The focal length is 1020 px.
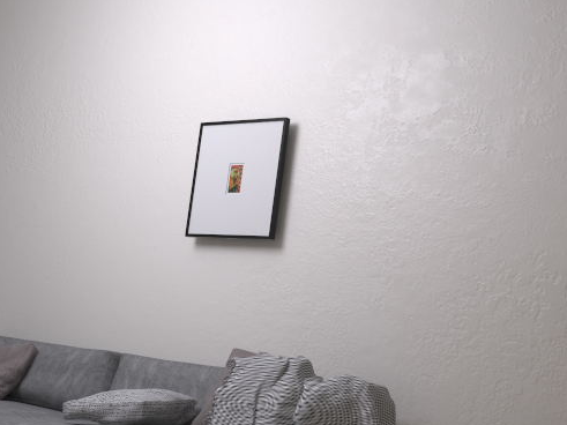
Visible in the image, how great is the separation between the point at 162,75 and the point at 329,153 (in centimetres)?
131

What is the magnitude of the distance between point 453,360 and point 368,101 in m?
1.25

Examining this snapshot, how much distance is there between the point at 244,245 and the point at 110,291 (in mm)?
979

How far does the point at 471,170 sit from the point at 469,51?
515 millimetres

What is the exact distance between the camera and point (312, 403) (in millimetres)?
3841

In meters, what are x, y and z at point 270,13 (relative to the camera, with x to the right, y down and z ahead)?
(-0.06, -0.98, 5.09)

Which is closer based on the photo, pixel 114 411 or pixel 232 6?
pixel 114 411

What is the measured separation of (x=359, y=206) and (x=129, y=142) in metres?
1.66

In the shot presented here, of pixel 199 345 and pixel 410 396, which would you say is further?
pixel 199 345

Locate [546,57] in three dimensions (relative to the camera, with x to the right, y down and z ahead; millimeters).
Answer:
(1040, -614, 3993)

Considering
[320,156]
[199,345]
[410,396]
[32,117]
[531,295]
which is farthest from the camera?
[32,117]

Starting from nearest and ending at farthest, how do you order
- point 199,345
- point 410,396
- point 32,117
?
point 410,396 < point 199,345 < point 32,117

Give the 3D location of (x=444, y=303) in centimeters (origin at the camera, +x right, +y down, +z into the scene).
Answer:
(65, 37, 410)

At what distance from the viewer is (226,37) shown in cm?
527

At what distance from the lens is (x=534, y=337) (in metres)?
3.80

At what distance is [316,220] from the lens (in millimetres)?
4638

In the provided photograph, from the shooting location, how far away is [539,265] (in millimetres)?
3843

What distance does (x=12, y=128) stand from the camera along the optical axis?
6414 mm

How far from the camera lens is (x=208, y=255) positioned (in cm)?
506

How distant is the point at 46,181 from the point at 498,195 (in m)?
3.02

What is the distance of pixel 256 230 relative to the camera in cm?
479

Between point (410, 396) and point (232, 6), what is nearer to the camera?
point (410, 396)

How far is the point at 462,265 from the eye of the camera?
408cm
